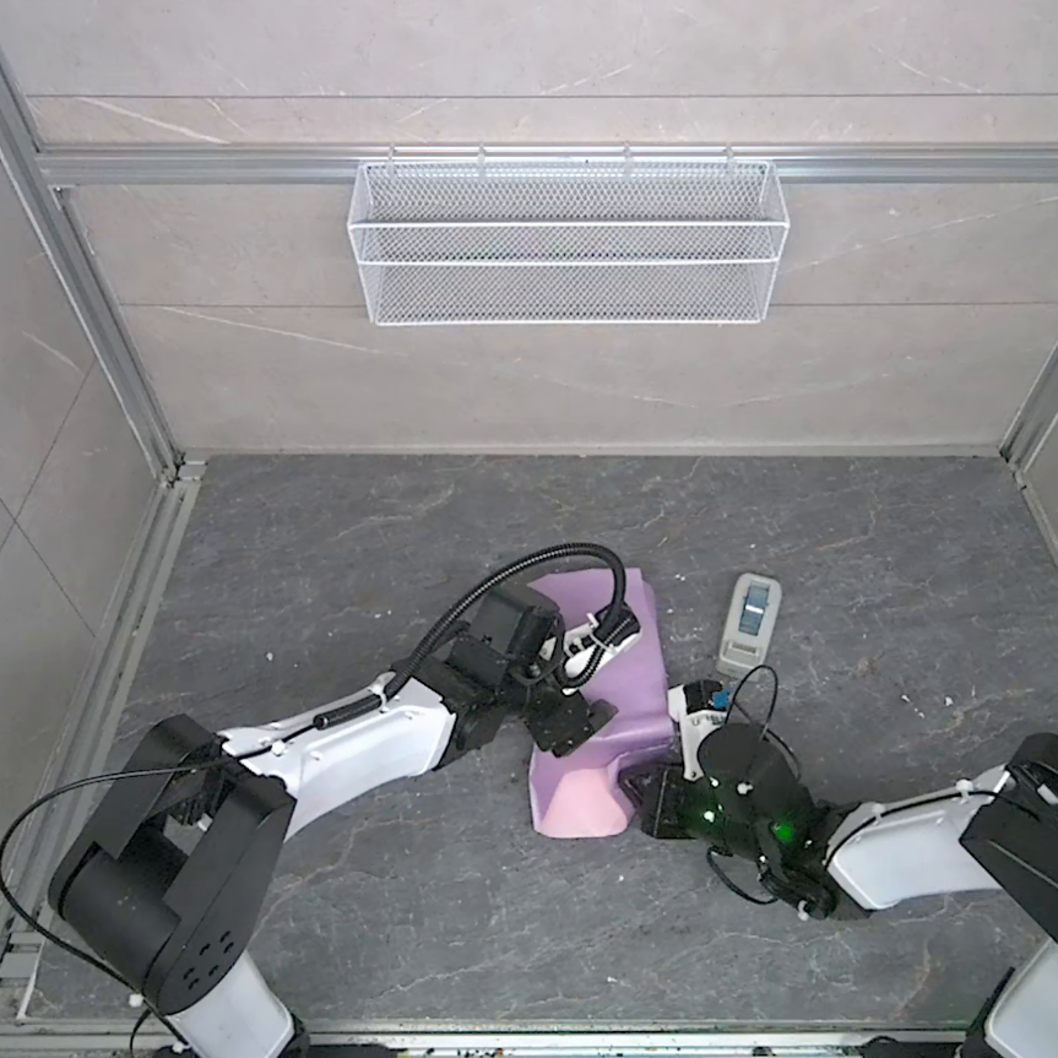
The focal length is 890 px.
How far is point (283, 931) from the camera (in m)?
0.841
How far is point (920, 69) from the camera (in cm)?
87.8
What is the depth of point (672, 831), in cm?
81.5
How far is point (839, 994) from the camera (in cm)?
80.6
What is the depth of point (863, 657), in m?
1.027
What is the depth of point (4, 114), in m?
0.875
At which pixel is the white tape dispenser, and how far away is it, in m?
(749, 625), 1.009 m
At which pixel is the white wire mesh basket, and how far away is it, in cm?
(707, 250), 90.1 cm
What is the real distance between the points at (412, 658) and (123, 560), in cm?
72.1
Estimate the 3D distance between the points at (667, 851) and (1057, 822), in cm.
42.3
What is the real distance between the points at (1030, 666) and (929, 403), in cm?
37.4
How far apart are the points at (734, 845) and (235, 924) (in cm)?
43.6
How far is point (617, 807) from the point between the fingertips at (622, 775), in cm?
3.2
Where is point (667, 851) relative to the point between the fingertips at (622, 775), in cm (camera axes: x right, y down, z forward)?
4.3, 6.8, -2.6
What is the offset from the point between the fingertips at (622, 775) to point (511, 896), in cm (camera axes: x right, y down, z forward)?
-11.0, 10.1, -5.5
